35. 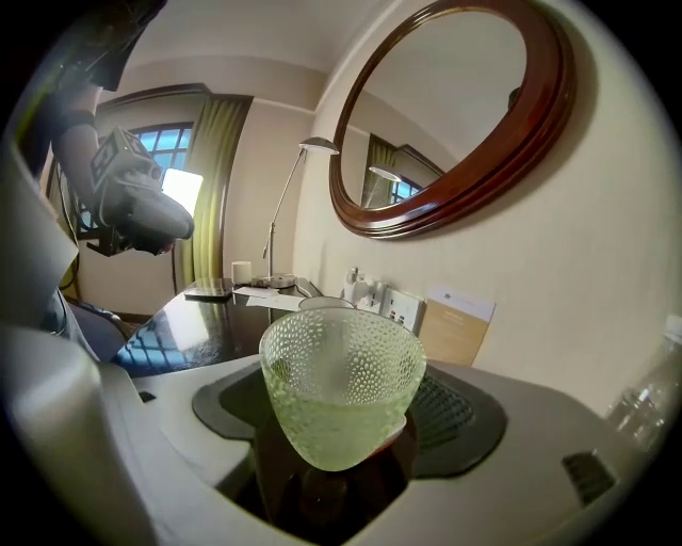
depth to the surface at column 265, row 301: 20.1 inches
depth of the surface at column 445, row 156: 7.5 inches
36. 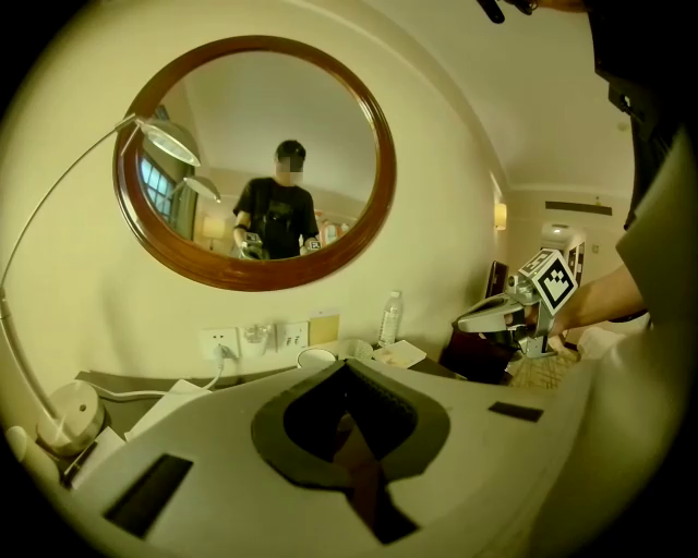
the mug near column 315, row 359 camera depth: 13.1 inches
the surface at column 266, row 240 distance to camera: 14.1 inches
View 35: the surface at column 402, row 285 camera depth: 11.6 inches
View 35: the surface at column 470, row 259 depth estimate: 7.2 inches
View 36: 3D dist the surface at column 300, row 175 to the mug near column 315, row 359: 17.3 inches
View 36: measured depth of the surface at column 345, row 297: 20.2 inches
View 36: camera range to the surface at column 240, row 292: 13.9 inches
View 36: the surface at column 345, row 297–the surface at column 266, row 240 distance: 11.2 inches
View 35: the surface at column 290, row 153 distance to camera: 46.0 inches
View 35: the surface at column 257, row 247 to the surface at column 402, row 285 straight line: 51.0 inches
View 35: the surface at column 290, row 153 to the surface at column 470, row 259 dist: 62.2 inches
